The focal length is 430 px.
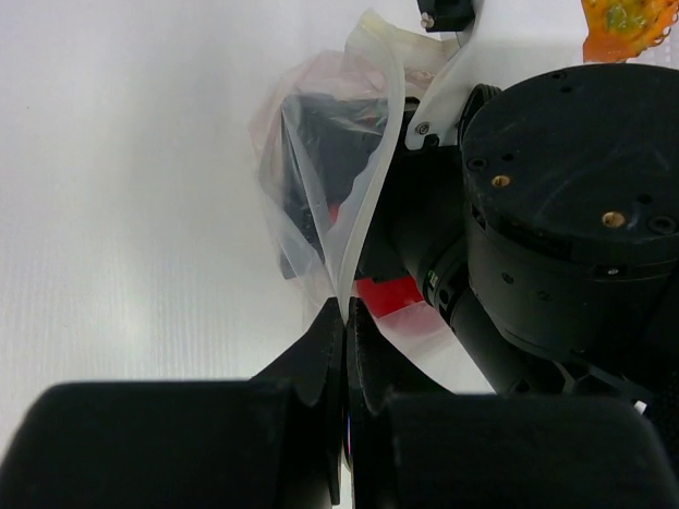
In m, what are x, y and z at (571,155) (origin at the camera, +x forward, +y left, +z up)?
(0.087, -0.048, 0.021)

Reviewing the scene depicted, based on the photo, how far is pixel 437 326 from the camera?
36.3 centimetres

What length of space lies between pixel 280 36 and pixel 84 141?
0.522 feet

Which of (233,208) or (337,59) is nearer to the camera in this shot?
(233,208)

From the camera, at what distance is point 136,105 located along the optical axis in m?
0.282

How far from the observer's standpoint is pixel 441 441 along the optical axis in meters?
0.031

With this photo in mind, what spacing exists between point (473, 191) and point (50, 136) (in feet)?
0.902

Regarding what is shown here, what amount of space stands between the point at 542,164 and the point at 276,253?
9.66 inches

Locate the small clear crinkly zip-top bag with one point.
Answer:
(300, 227)

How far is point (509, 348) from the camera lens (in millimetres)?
141

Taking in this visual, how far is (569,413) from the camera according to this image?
0.032 m

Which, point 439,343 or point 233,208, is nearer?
point 233,208

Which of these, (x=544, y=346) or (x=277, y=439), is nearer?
(x=277, y=439)

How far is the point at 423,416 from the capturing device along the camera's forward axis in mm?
32

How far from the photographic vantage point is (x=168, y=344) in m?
0.286

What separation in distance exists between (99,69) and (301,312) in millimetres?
213

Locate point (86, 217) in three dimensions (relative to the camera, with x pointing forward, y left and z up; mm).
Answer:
(269, 160, 23)

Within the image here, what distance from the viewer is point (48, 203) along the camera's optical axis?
0.261 metres
